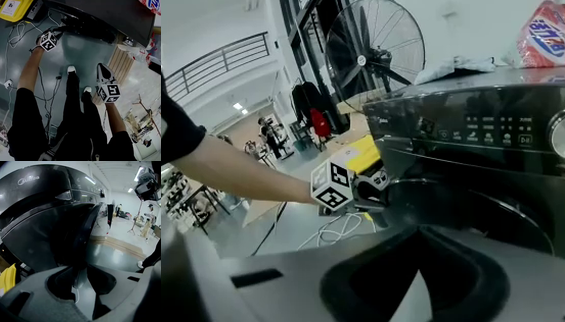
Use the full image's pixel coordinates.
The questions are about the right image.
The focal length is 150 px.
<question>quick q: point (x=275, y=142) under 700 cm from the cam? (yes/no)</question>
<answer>yes</answer>
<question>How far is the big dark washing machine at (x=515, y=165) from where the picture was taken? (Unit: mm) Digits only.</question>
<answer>157</answer>
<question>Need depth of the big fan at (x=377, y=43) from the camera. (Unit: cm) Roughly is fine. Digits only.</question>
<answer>87</answer>
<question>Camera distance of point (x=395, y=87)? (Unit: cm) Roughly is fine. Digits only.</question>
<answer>103</answer>
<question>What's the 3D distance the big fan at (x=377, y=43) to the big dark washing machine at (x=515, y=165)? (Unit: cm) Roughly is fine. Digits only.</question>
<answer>107</answer>
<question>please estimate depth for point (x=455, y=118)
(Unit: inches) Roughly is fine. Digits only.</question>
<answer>8</answer>
